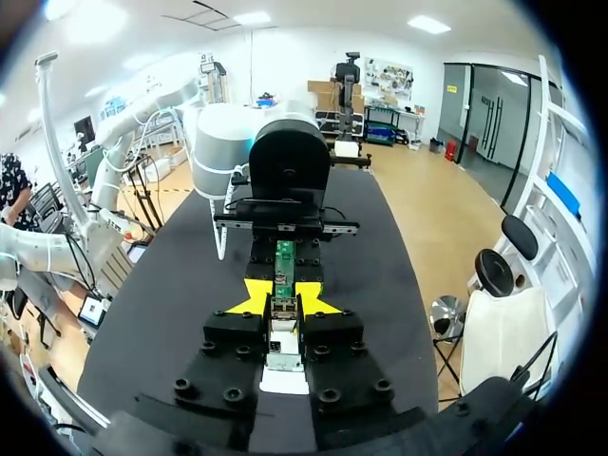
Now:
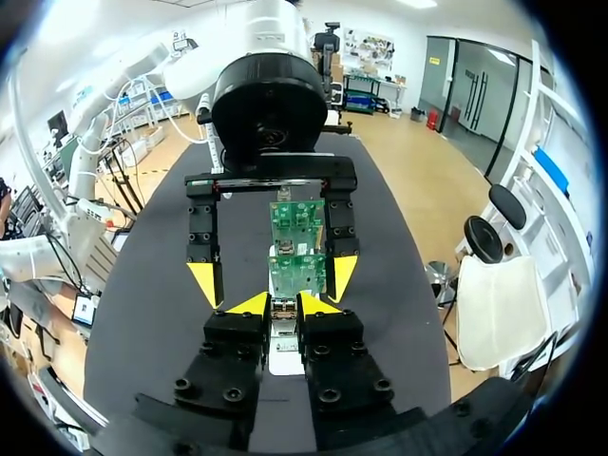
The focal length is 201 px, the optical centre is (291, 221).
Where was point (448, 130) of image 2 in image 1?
[466, 161]
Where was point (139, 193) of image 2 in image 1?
[159, 209]
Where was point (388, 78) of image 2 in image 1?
[407, 108]
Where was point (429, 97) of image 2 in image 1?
[448, 127]
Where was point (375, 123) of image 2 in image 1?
[395, 155]
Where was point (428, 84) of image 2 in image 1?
[446, 113]
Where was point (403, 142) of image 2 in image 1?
[421, 174]
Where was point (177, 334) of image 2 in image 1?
[180, 342]
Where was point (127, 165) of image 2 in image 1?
[150, 181]
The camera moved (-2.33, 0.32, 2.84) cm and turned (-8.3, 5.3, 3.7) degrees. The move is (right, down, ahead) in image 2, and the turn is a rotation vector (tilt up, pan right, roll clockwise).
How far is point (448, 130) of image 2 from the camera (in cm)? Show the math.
Match in image 1: (466, 161)
Lens distortion: too large to triangulate
Depth by eye ~ 274.1 cm
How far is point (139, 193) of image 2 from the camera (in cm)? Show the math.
Match in image 1: (159, 209)
Lens distortion: too large to triangulate
Depth by eye ~ 173.5 cm
